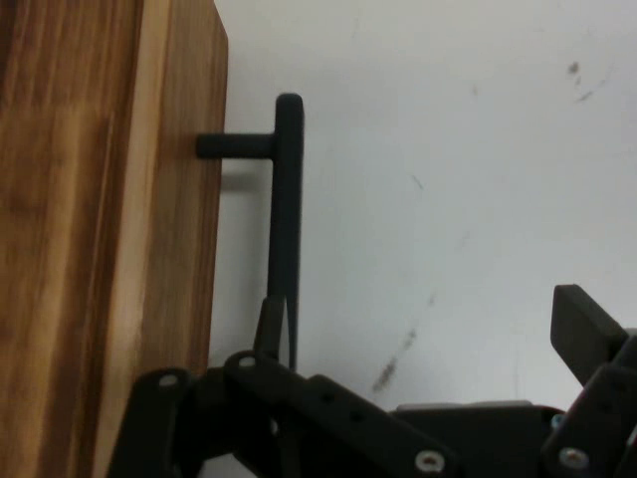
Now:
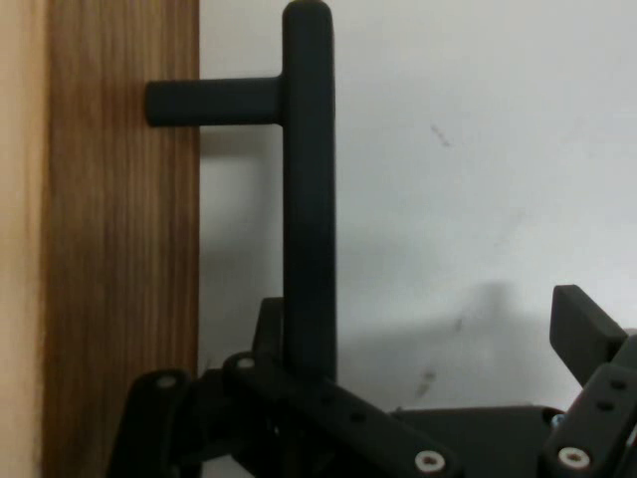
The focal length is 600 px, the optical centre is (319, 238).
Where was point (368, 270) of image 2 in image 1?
[370, 267]
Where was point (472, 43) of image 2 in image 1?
[438, 131]
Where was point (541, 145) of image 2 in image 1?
[480, 194]
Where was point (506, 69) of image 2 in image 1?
[459, 147]
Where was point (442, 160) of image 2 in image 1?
[419, 200]
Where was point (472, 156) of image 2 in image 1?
[437, 199]
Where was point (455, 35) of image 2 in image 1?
[428, 126]
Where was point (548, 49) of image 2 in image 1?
[485, 137]
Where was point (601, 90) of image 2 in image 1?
[517, 162]
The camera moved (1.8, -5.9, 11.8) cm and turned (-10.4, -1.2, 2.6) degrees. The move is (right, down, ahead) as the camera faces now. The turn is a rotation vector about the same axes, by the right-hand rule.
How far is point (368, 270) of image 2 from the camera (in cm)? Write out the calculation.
In image 1: (370, 267)
Lens distortion: small
With the camera's turn undone = (370, 267) rotated by (10.4, 1.2, -2.6) degrees = (382, 155)
Shift in y = 155 − 270 = -115 px
Pixels from centre = 155 − 238 = -83 px
Depth = (focal length × move down − pixels from centre × move ahead) / shift = (600 × (-5.9) − (-83) × 11.8) / (-115) = (-3540 − (-979.4)) / (-115) = -2560.6 / (-115) = 22.3 cm
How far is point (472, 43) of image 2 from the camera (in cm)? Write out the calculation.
In image 1: (438, 131)
Lens distortion: small
With the camera's turn undone = (438, 131) rotated by (10.4, 1.2, -2.6) degrees = (450, 7)
Shift in y = 7 − 43 = -36 px
Pixels from centre = 7 − 238 = -231 px
Depth = (focal length × move down − pixels from centre × move ahead) / shift = (600 × (-5.9) − (-231) × 11.8) / (-36) = (-3540 − (-2725.8)) / (-36) = -814.2 / (-36) = 22.6 cm
